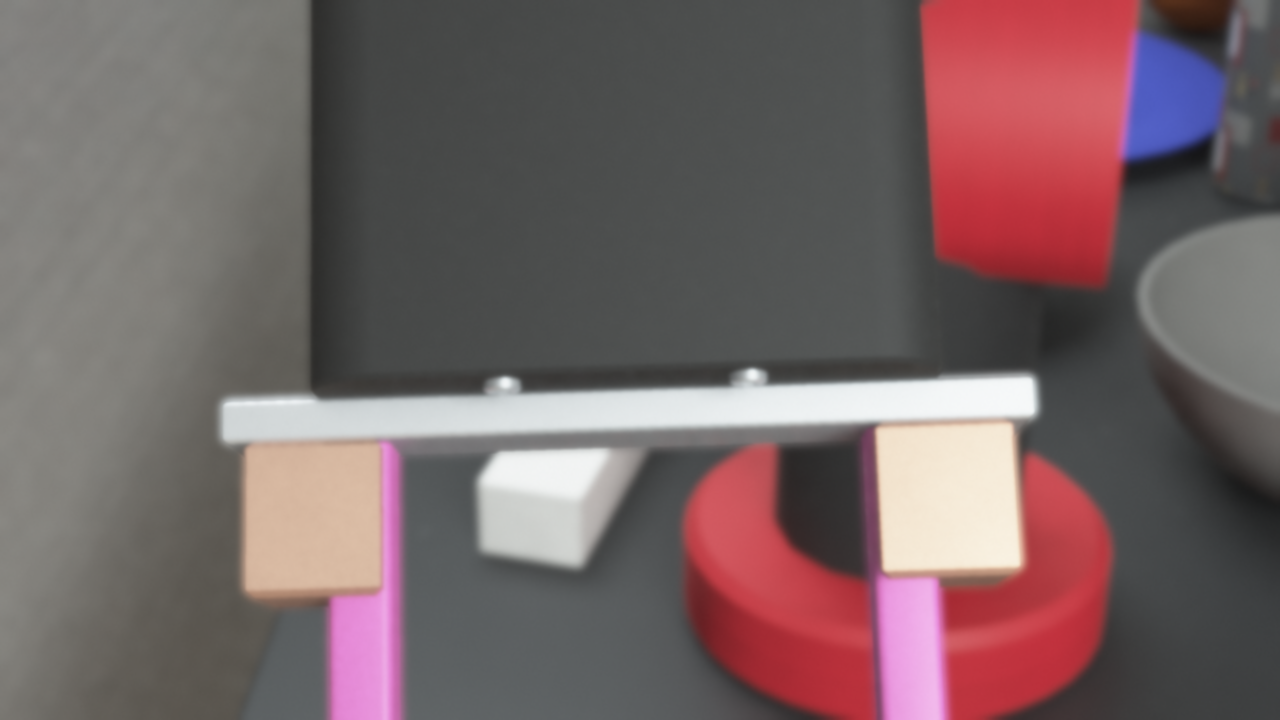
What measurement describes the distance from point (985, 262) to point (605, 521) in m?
0.209

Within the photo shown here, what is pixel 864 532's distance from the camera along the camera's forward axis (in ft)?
2.229

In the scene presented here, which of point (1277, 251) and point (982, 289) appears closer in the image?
point (982, 289)

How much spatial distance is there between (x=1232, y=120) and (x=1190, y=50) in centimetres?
21.7

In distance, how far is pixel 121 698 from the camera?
100.5 cm

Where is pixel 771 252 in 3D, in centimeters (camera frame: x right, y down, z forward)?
(1.8, -1.5, 29.6)

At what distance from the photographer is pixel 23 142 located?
84.8cm

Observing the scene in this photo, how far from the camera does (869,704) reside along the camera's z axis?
26.45 inches

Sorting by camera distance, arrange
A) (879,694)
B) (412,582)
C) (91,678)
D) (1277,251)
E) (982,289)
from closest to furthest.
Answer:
(879,694)
(982,289)
(412,582)
(1277,251)
(91,678)

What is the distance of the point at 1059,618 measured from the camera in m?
0.676

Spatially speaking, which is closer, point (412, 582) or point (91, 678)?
point (412, 582)

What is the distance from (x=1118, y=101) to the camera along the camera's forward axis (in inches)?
23.17

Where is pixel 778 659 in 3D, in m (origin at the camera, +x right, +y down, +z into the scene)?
(0.043, 0.094, 0.679)

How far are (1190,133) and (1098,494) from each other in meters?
0.342

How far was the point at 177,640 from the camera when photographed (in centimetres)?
109.9

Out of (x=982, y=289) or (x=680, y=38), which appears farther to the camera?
(x=982, y=289)

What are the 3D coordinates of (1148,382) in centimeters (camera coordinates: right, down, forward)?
(20.7, 0.9, 88.0)

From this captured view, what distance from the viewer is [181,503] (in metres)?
1.097

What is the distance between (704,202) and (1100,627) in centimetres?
45.5

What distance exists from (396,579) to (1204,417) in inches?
19.86

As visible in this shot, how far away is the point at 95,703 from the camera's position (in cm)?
96.6

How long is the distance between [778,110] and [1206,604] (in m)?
0.487

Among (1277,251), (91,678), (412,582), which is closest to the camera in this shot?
(412,582)
